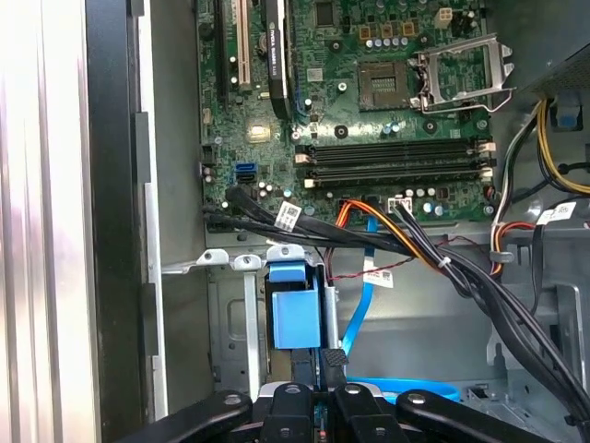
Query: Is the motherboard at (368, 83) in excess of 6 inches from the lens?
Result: yep
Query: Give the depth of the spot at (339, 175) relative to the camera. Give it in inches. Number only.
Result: 11.7
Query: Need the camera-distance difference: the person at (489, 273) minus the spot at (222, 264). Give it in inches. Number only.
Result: no person in view
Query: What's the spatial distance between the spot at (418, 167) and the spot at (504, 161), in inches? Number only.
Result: 2.9
